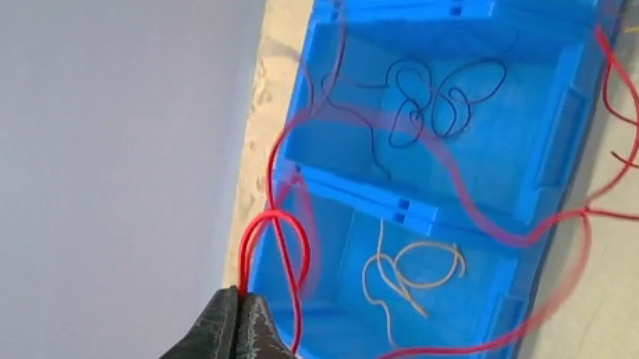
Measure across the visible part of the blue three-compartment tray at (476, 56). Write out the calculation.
Real size ≈ 25.0 cm
Edges: (298, 76), (581, 147)
Size in the image = √((581 − 298)² + (147 − 76)²) = 292 px
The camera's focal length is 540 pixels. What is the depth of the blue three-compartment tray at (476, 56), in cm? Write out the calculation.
Depth = focal length × real size ÷ size in the image = 540 × 25.0 ÷ 292 = 46.2 cm
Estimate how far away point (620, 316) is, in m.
0.375
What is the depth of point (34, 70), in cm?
67.8
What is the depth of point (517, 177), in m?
0.445
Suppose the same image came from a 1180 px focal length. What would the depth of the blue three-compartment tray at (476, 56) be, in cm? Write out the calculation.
Depth = focal length × real size ÷ size in the image = 1180 × 25.0 ÷ 292 = 101.0 cm
